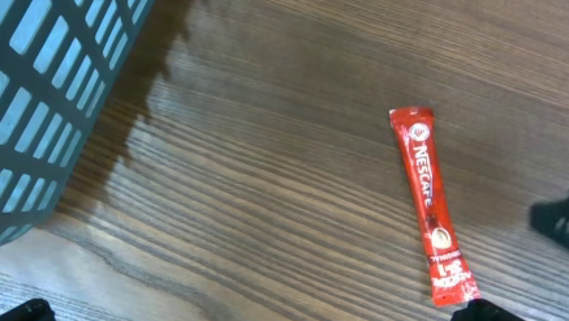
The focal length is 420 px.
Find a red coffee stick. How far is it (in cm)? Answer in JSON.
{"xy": [412, 119], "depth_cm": 33.2}
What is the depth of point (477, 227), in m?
0.33
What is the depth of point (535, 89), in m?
0.35
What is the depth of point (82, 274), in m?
0.31
